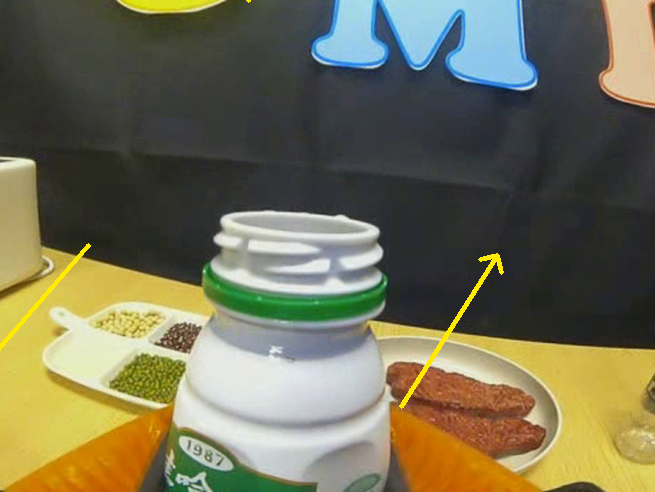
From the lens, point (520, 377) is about 341 mm away.
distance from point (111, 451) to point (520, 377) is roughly 334 mm
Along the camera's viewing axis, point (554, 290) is 644 mm out.
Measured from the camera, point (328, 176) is 637 mm away.
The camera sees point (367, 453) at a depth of 92 mm.
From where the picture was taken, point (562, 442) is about 294 mm away.
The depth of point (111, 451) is 100 mm.
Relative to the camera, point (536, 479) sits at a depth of 253 mm.
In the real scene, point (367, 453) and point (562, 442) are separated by 302 mm, point to point.
